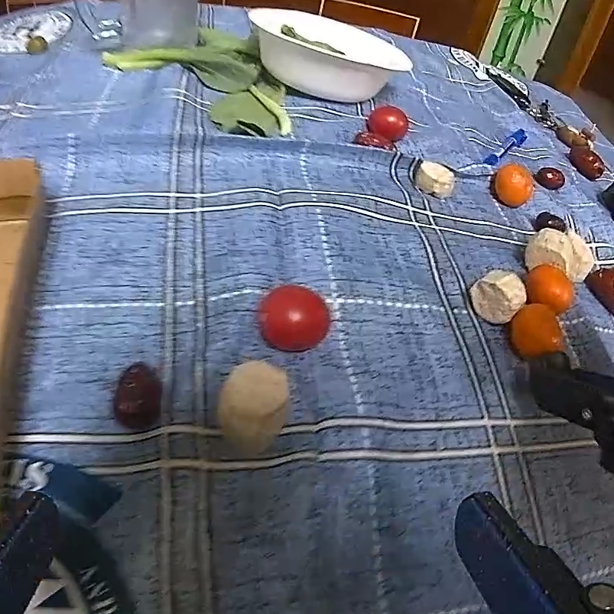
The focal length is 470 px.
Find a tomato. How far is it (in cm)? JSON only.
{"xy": [294, 317], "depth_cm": 20.3}
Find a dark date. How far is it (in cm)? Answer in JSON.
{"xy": [137, 395], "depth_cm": 18.2}
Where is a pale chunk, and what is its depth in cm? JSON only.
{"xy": [254, 407], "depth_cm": 16.8}
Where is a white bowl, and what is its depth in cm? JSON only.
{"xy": [326, 61], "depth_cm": 31.2}
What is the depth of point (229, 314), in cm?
22.2
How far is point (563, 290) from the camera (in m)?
0.241
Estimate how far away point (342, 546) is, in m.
0.169
